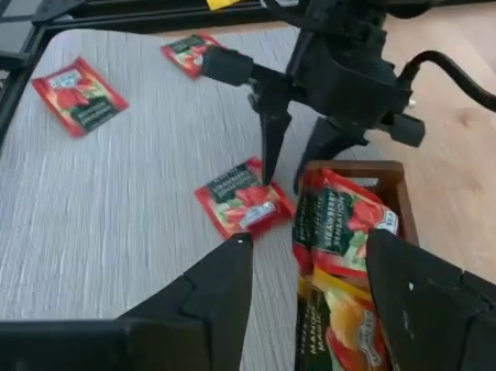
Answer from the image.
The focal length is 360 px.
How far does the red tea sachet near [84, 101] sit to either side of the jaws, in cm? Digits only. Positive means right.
-21.7
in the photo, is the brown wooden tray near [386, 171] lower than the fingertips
no
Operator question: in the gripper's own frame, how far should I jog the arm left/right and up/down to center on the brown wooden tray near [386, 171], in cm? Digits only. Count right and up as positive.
[6.5, -2.3]
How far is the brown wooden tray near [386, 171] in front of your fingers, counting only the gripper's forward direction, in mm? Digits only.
130
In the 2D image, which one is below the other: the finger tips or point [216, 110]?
the finger tips
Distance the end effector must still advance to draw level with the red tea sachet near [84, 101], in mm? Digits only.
292
